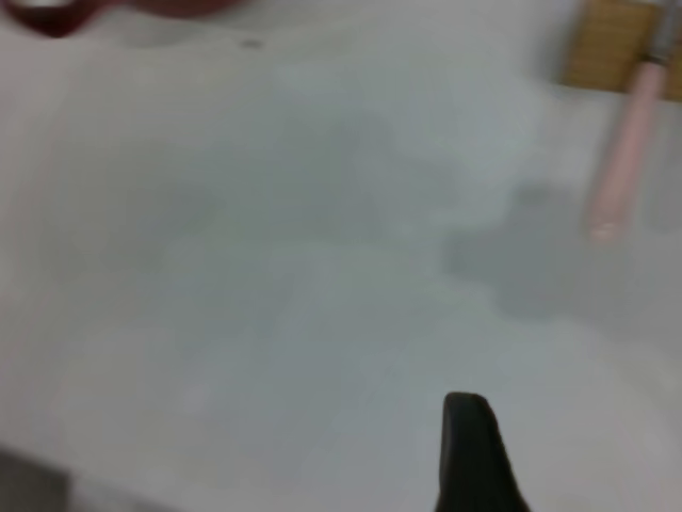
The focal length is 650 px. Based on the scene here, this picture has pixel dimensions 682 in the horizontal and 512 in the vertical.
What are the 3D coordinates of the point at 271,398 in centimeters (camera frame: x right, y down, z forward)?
(-3.4, 7.3, 34.4)

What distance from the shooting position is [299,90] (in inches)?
12.34

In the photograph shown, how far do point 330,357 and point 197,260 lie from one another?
87 millimetres

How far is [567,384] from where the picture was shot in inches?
11.82

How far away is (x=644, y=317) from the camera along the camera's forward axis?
286mm

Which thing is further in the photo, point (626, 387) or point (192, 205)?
point (192, 205)

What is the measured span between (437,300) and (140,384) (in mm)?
175

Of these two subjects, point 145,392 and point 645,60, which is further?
point 145,392

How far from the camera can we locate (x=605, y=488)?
0.30m

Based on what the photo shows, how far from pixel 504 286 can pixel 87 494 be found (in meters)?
0.27

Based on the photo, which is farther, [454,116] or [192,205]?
[192,205]

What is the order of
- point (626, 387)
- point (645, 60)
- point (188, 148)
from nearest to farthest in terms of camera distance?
point (645, 60), point (626, 387), point (188, 148)

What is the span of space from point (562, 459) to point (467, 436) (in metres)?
0.23

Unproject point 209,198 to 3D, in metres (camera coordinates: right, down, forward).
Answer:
(-0.065, -0.032, 0.335)

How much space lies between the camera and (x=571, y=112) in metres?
0.28

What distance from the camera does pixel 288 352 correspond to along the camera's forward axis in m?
0.34

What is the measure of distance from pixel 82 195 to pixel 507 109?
22.7cm

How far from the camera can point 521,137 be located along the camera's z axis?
0.946 feet

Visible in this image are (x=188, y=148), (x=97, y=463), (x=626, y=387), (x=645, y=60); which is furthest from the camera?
(x=97, y=463)

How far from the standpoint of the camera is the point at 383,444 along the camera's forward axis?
331mm

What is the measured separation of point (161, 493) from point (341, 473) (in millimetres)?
110

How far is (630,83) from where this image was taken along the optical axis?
9.98 inches

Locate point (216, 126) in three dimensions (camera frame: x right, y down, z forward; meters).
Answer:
(-0.060, -0.068, 0.328)
